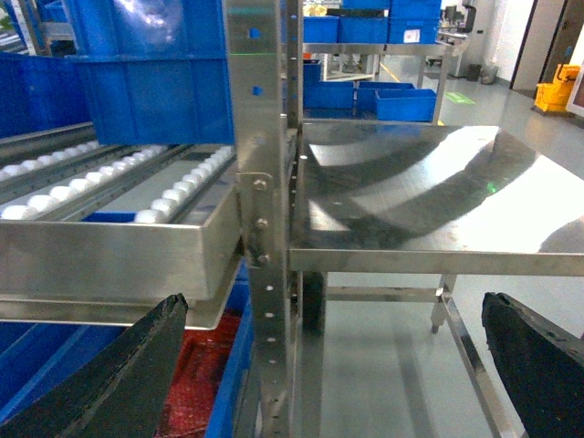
(1) The plain steel table @ 411,192 is less than 83 centimetres from camera, true?
Solution: Yes.
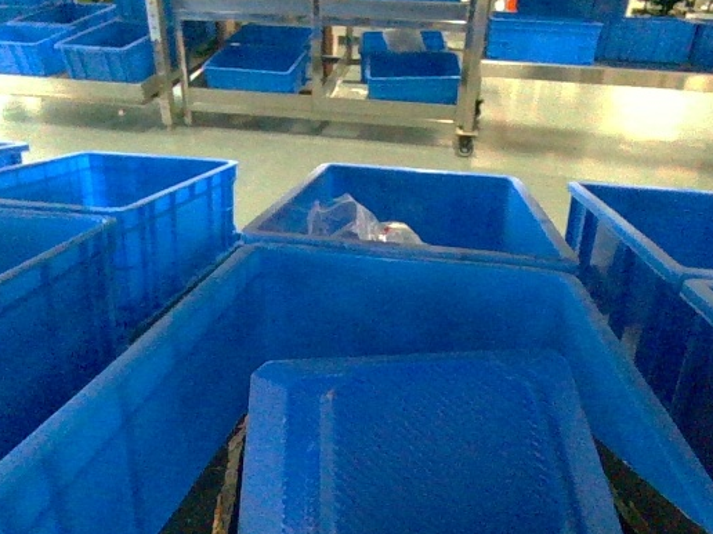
(2) The blue tray @ 427,485 is less than 3 centimetres from camera, true?
Solution: No.
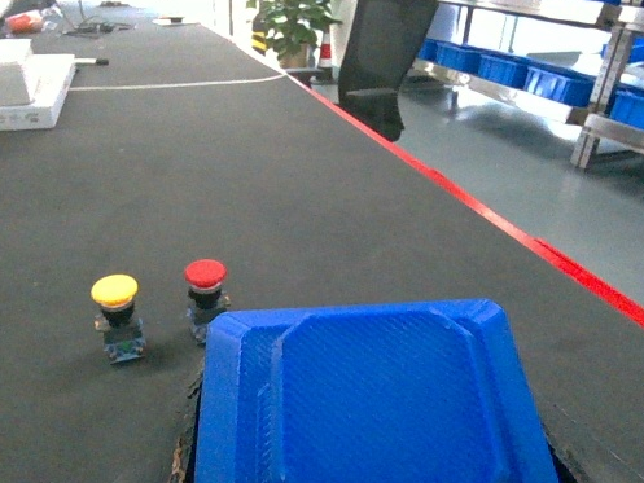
(3) The yellow-capped button @ 117,311 is less than 19 centimetres from camera, true?
Solution: No.
